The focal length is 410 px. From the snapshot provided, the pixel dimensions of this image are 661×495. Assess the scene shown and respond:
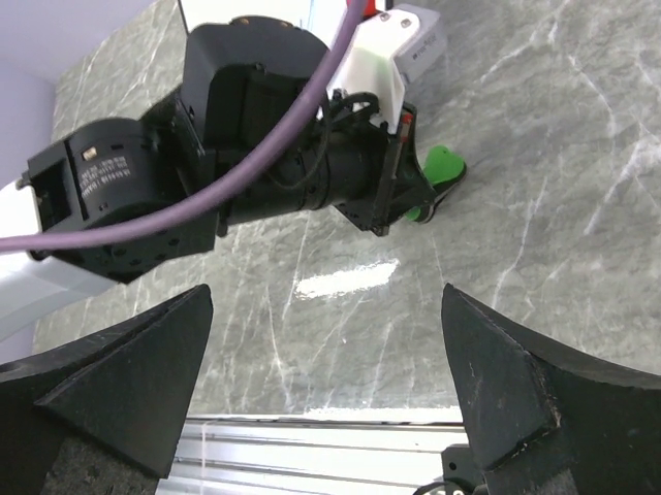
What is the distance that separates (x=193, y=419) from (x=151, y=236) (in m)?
0.389

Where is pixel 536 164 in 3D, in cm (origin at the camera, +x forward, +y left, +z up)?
(35.1, -17.2, 7.1)

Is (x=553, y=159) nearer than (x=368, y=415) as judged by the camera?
Yes

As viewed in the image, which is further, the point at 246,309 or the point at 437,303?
the point at 246,309

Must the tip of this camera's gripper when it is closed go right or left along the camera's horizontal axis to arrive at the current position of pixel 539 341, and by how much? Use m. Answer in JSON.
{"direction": "right", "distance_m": 0.051}

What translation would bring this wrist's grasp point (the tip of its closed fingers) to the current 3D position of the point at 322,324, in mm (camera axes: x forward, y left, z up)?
(287, 12, -66)

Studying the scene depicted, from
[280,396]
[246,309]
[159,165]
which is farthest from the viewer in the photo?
[246,309]

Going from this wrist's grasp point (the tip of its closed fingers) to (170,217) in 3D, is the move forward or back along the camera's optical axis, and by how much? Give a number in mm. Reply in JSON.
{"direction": "forward", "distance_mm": 42}

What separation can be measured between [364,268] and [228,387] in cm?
22.9

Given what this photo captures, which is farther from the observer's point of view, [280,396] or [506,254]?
[280,396]

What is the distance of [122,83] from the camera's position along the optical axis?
2.432 feet

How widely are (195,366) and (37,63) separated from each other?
103.8 cm

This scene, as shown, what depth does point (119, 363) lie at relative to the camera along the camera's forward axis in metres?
0.088

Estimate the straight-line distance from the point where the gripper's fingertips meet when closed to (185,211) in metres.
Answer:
0.087

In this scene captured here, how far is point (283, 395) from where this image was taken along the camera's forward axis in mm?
448

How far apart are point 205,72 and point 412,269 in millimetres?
270

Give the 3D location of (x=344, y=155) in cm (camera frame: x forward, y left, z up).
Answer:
(27.4, -0.4, 6.1)

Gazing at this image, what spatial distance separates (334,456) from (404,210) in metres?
0.252

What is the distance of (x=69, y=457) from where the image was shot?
0.073 metres

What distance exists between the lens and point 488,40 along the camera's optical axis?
392 mm

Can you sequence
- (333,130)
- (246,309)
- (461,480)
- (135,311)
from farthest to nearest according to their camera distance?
(135,311)
(246,309)
(461,480)
(333,130)

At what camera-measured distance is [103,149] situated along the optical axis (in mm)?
210

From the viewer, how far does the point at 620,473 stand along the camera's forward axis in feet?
0.191

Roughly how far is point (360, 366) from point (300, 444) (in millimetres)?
110

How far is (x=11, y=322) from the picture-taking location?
225 mm

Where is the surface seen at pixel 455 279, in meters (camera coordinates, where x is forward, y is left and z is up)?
(0.371, -0.107, -0.032)

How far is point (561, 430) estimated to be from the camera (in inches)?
2.67
